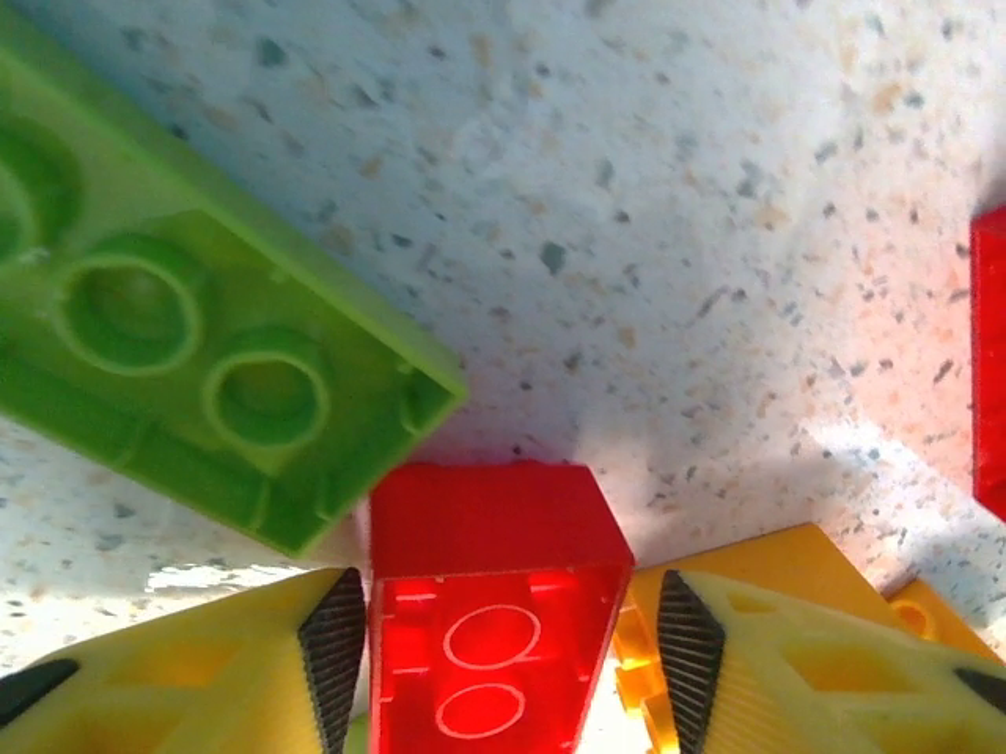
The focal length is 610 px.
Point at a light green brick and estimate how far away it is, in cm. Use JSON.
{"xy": [189, 347], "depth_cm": 6.3}
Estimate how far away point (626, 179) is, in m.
0.075
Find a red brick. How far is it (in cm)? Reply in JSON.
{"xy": [486, 627], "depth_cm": 8.2}
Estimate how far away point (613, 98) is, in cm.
7.0
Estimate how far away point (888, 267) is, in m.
0.089
